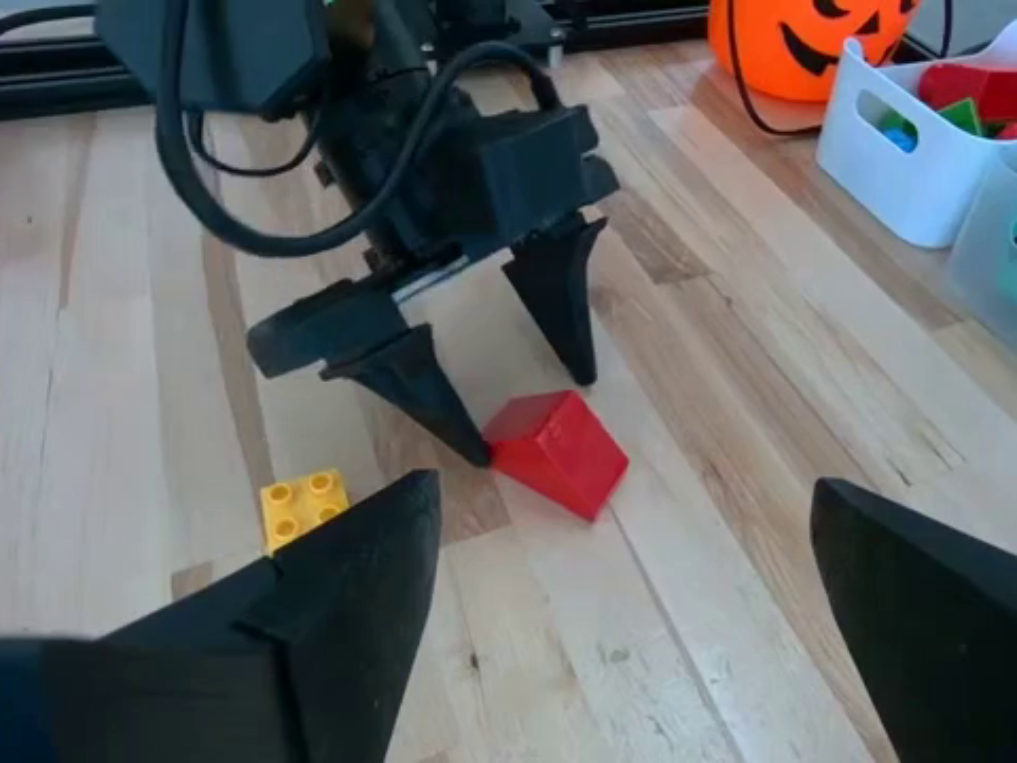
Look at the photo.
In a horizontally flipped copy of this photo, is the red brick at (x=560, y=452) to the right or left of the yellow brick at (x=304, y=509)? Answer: left
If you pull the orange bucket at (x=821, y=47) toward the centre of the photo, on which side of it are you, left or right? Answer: left
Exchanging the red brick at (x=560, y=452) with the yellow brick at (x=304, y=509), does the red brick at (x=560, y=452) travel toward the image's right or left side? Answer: left
